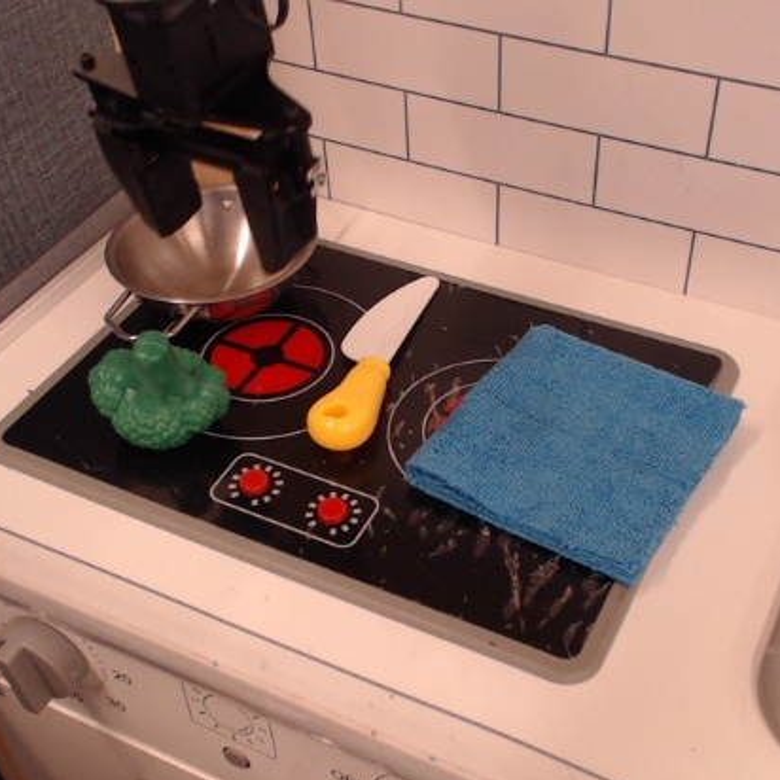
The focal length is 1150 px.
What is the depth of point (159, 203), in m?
0.450
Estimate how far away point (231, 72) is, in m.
0.400
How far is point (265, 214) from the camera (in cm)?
40.7
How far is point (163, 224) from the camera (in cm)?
45.5
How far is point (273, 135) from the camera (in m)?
0.399
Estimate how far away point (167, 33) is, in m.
0.370
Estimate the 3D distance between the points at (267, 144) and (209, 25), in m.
0.042
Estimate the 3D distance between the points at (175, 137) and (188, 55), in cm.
4.5
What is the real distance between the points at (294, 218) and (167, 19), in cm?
8.6
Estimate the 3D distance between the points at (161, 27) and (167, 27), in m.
0.002
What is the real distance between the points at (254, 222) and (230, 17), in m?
0.069
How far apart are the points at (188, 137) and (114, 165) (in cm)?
3.7
